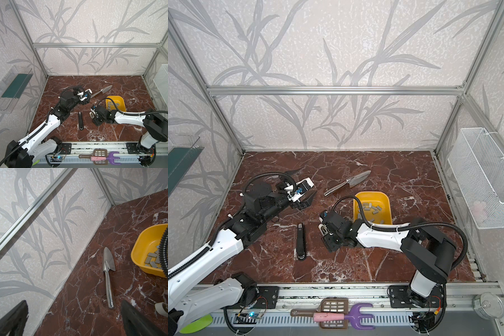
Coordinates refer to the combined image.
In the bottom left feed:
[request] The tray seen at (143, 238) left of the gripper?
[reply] no
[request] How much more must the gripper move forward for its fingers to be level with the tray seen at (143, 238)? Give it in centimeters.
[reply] approximately 27.5 centimeters
